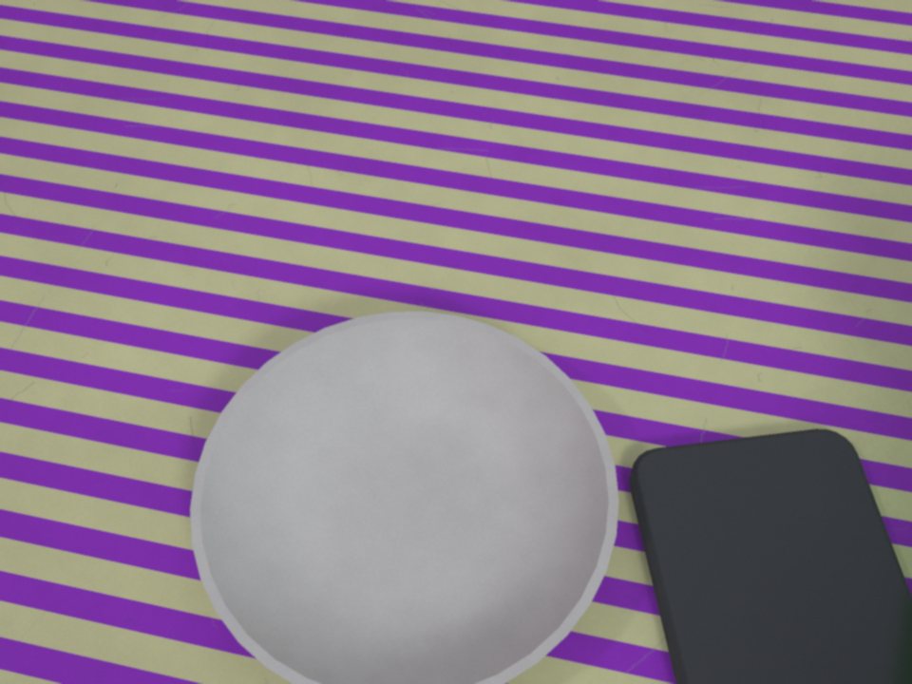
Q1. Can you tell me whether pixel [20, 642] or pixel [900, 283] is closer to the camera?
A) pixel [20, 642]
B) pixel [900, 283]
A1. A)

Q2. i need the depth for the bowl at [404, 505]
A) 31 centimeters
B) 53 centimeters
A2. A)

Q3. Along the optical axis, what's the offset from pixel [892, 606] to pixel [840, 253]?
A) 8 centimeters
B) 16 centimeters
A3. A)

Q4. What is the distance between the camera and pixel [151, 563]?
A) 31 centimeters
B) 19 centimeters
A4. A)

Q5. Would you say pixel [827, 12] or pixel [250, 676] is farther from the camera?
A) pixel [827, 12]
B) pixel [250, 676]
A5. A)

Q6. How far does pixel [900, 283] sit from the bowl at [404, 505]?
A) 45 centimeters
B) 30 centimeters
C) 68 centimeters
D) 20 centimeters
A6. D)

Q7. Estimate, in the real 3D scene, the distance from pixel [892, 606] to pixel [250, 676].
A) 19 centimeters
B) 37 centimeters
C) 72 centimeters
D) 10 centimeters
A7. A)

